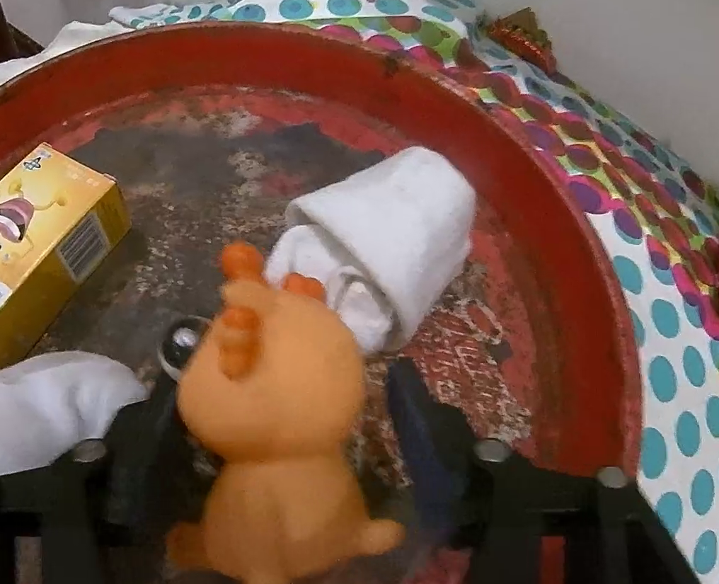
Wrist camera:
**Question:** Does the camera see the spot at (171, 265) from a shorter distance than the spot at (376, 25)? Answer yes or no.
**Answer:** Yes

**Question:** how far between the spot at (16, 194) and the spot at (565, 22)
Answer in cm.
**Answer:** Straight line: 39.6 cm.

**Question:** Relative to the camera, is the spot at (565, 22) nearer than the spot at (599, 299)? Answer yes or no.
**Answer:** No

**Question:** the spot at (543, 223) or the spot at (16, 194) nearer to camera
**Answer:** the spot at (16, 194)

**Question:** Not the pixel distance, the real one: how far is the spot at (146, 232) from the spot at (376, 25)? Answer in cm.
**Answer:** About 20.4 cm apart.

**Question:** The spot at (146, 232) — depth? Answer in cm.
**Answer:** It's 16.5 cm away.

